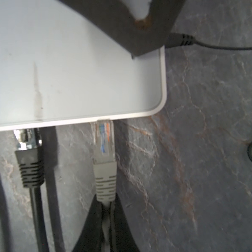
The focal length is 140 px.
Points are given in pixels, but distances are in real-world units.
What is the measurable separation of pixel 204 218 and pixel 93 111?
0.117 m

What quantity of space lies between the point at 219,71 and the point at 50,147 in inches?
5.12

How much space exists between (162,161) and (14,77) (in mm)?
106

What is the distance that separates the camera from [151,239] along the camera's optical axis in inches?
4.48

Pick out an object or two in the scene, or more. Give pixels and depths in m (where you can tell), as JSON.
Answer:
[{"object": "grey plug", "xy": [103, 153]}, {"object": "black plug", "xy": [29, 161], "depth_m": 0.075}, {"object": "white switch", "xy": [53, 65], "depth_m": 0.067}]

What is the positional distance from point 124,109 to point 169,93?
0.043 metres

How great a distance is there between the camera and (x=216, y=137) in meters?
0.118

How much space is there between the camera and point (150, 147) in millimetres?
106

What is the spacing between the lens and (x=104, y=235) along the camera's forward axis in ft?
0.256

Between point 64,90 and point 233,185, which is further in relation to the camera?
point 233,185

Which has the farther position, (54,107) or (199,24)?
(199,24)

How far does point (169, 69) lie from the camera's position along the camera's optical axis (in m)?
0.104

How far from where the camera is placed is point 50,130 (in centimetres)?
8.9

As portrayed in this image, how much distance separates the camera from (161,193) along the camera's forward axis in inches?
4.40

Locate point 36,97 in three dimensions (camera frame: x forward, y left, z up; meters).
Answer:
(0.067, 0.046, 0.014)

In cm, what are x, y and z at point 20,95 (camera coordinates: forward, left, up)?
(6.4, 5.4, 1.5)

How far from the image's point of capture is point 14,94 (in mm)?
64

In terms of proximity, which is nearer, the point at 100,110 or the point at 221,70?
the point at 100,110
